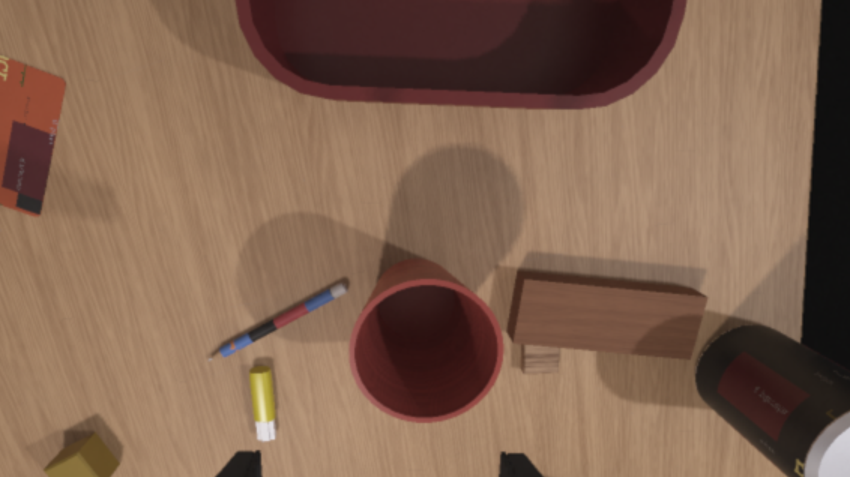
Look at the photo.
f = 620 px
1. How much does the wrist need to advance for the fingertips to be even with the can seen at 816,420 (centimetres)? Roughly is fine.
Still 12 centimetres.
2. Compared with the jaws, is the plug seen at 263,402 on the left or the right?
Confirmed: left.
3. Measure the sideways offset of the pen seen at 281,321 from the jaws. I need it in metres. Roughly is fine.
0.07 metres left or so.
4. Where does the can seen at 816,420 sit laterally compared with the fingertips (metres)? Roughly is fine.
0.22 metres right, approximately.
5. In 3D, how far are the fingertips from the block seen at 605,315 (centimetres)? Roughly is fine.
Distance is 25 centimetres.
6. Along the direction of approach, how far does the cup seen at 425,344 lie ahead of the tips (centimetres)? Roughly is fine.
About 21 centimetres.
